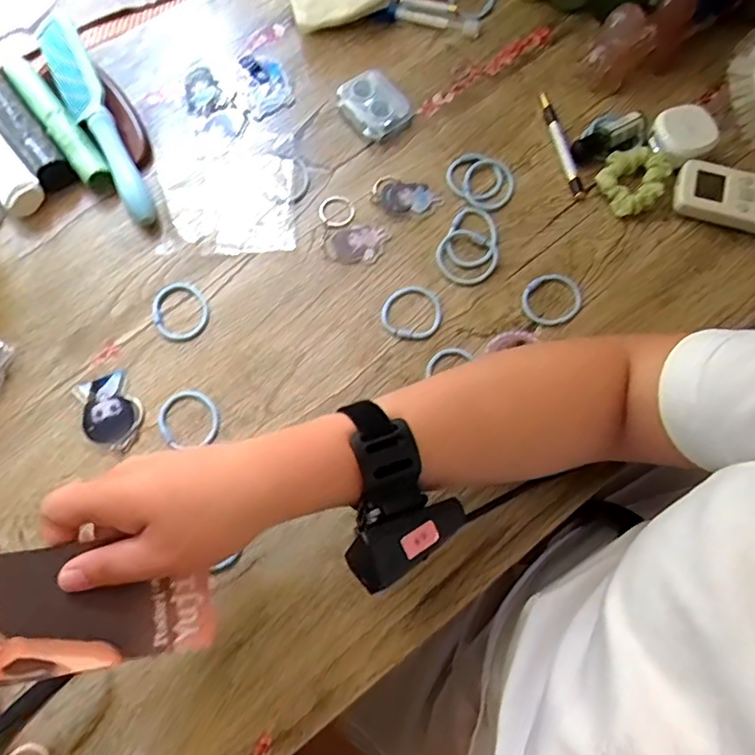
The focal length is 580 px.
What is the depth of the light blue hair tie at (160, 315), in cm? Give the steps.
Edges: (181, 282), (181, 343)
Physical size ≈ 5.0 cm
Size in pixels = 343 − 282 = 61 px
Distance from the camera = focal length × physical size / size in pixels = 580 × 5.0 / 61 = 47.5 cm
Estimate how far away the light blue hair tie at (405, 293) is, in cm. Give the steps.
Edges: (380, 313), (442, 313)
Physical size ≈ 5.1 cm
Size in pixels = 442 − 380 = 62 px
Distance from the camera = focal length × physical size / size in pixels = 580 × 5.1 / 62 = 47.7 cm
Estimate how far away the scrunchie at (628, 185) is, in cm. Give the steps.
Edges: (595, 175), (671, 175)
Physical size ≈ 6.7 cm
Size in pixels = 671 − 595 = 76 px
Distance from the camera = focal length × physical size / size in pixels = 580 × 6.7 / 76 = 51.1 cm
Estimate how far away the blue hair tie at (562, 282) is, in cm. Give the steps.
Edges: (521, 300), (582, 300)
Physical size ≈ 5.1 cm
Size in pixels = 582 − 521 = 61 px
Distance from the camera = focal length × physical size / size in pixels = 580 × 5.1 / 61 = 48.5 cm
